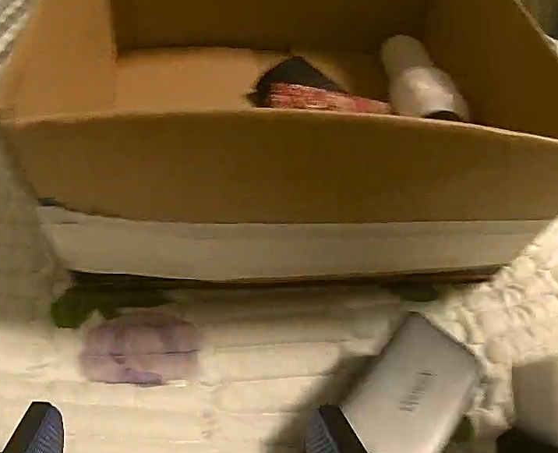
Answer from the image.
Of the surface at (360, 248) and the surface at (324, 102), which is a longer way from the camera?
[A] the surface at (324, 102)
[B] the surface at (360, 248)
[A] the surface at (324, 102)
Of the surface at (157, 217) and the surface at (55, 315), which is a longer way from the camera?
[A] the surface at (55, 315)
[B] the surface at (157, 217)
[A] the surface at (55, 315)
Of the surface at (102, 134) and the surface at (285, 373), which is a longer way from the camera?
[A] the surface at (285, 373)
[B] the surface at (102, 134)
[A] the surface at (285, 373)
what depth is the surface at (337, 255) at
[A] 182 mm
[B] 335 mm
[A] 182 mm
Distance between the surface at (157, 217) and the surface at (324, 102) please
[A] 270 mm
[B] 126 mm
[B] 126 mm
